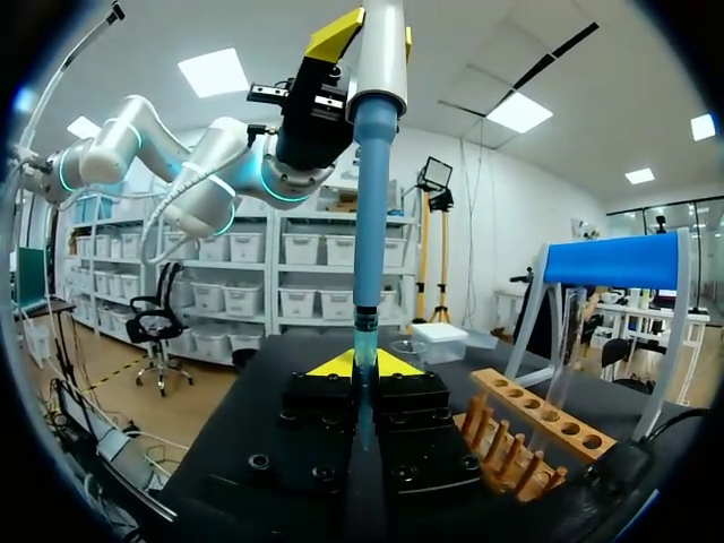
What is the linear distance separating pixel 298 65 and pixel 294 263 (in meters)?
1.749

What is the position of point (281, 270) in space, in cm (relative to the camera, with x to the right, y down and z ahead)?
(-66.2, 5.2, 176.9)

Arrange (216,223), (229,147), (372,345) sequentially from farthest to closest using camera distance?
(216,223) → (229,147) → (372,345)

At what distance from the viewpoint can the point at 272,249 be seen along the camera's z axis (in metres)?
1.747

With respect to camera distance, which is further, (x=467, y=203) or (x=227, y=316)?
(x=467, y=203)

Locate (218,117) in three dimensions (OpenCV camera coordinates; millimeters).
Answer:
(-1747, -1738, 2023)

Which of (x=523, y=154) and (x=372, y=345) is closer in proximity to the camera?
(x=372, y=345)

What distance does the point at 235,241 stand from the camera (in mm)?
1703

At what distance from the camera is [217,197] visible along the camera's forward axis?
27.2cm

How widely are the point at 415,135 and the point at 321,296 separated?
214.6 centimetres

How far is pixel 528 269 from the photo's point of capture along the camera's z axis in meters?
2.215

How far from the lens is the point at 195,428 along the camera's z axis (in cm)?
86.2

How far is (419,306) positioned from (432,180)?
3.300ft

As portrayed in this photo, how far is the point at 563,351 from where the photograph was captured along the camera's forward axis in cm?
14.7

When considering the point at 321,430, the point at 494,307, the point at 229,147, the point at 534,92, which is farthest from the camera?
the point at 494,307

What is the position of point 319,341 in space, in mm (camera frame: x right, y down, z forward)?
(-135, 220, 650)

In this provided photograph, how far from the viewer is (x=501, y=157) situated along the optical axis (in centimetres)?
274.1

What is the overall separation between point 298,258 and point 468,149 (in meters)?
2.482

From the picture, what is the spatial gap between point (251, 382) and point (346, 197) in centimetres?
197.0

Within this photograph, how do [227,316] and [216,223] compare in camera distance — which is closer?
[216,223]

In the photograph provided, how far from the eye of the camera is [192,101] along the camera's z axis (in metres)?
1.602

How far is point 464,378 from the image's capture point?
0.411 m

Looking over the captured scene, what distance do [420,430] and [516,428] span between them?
301 millimetres
